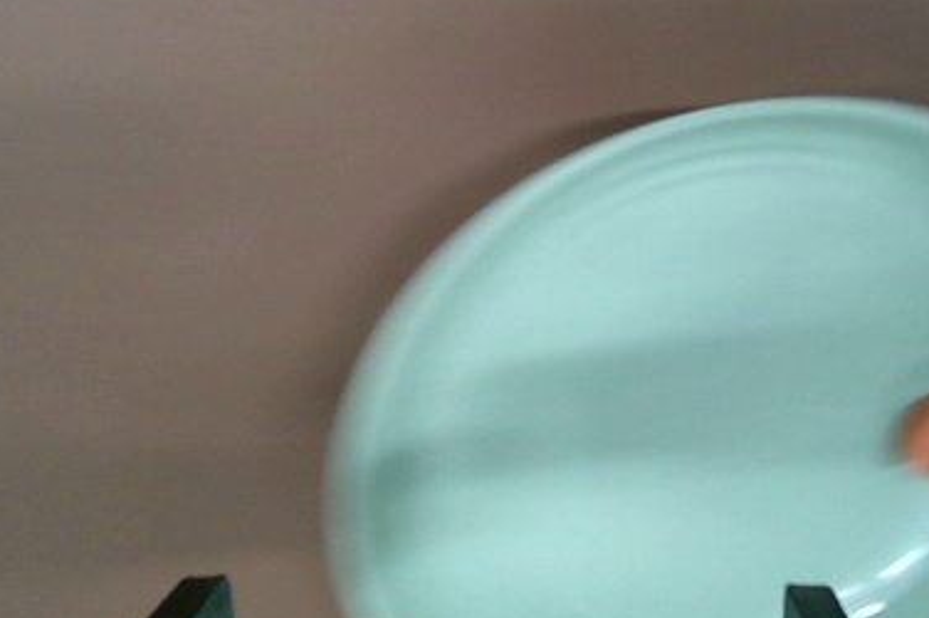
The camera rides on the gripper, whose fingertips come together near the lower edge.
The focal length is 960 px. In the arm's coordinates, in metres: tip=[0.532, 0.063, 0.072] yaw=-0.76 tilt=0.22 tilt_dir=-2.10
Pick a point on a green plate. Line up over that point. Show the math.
Green plate: at (618, 416)
Where the gripper would land: (516, 410)
Offset right in the image: about 0.025 m
Offset up in the image: about -0.003 m
Image right, in the arm's axes = (cos(yaw), sin(yaw)) = (cos(-0.76), sin(-0.76)) = (0.725, -0.689)
Image up, in the arm's axes = (-sin(yaw), cos(yaw)) = (0.689, 0.725)
Move = offset right * image right + offset up * image up = 0.025 * (0.725, -0.689) + (-0.003) * (0.689, 0.725) = (0.016, -0.019) m
Target = tip + move = (0.532, 0.063) + (0.016, -0.019) = (0.548, 0.044) m
Distance to move = sqrt(0.016^2 + (-0.019)^2) = 0.025 m
Lined up already (within 0.02 m)? 0.025 >= 0.02, so no
